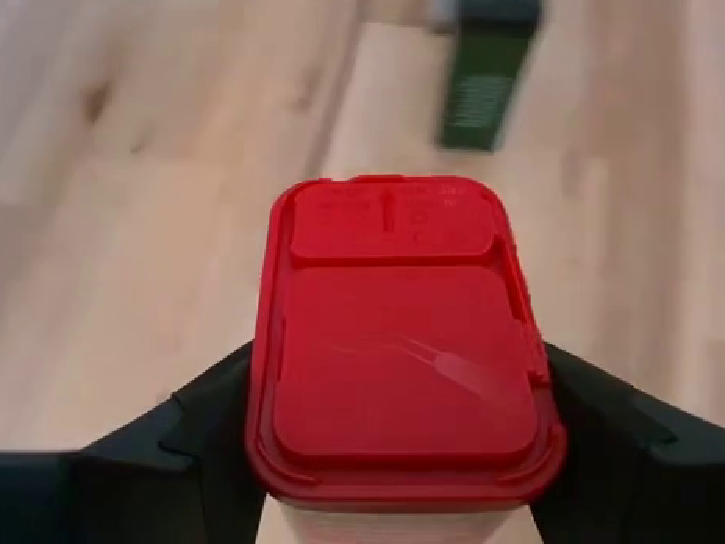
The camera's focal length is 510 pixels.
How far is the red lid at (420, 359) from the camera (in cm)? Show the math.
True size ≈ 4.7 cm
Opposite edges: (252, 359), (546, 359)
Size in pixels = 546 − 252 = 294 px
Depth = focal length × true size ÷ size in pixels = 510 × 4.7 ÷ 294 = 8.2 cm
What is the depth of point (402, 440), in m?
0.072
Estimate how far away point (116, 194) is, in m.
0.263
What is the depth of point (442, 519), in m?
0.080
